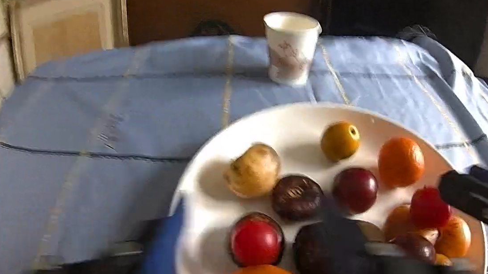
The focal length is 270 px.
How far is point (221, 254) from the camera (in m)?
0.181
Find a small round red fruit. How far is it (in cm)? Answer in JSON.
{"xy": [257, 241], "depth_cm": 15.8}
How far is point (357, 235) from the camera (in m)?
0.084
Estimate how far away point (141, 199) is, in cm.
22.4
